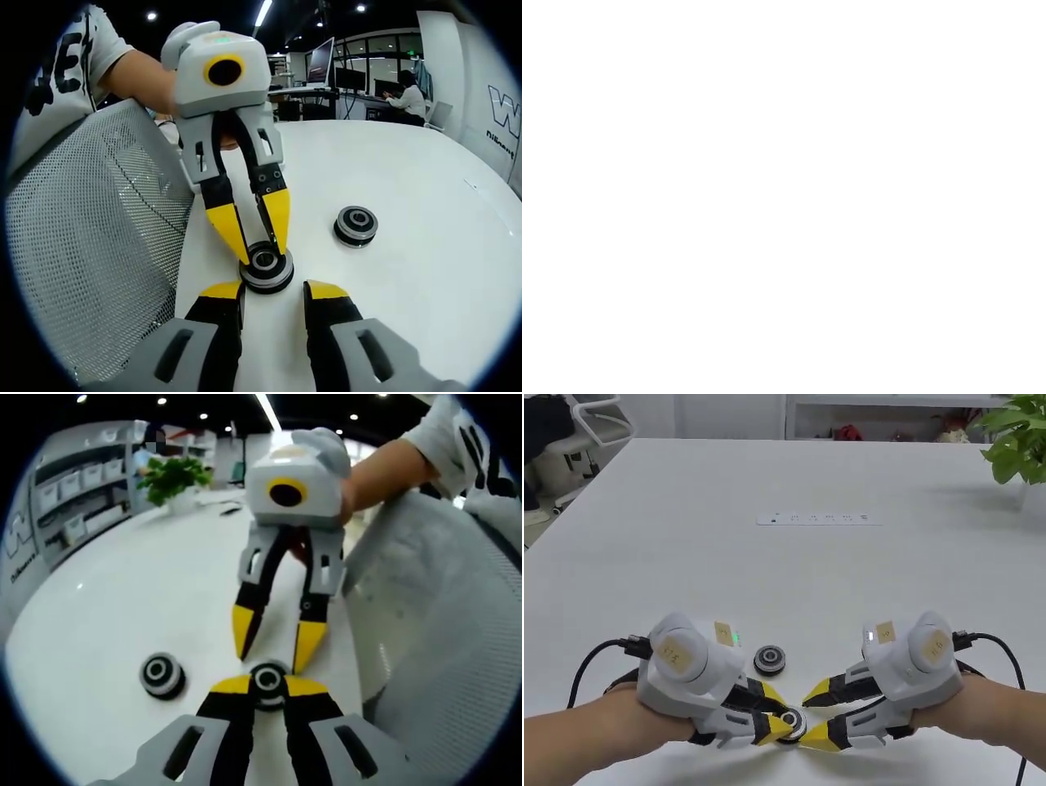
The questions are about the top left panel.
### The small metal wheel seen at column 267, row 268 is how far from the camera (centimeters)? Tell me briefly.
The small metal wheel seen at column 267, row 268 is at a depth of 11.9 cm.

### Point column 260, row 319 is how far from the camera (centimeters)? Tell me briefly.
Point column 260, row 319 is at a depth of 10.4 cm.

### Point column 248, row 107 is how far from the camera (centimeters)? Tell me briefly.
Point column 248, row 107 is at a depth of 13.4 cm.

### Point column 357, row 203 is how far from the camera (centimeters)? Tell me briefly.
Point column 357, row 203 is at a depth of 19.2 cm.

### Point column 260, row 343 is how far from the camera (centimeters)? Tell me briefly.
Point column 260, row 343 is at a depth of 8.9 cm.

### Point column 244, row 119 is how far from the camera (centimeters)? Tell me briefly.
Point column 244, row 119 is at a depth of 13.2 cm.

